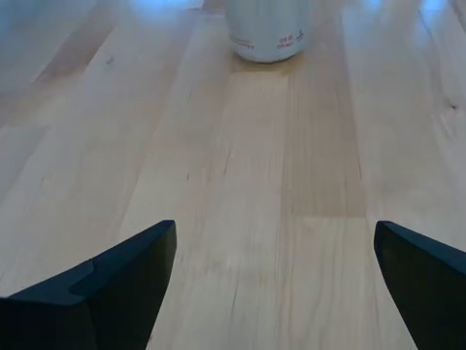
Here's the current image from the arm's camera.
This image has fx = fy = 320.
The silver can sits 185 millimetres from the gripper's fingertips.
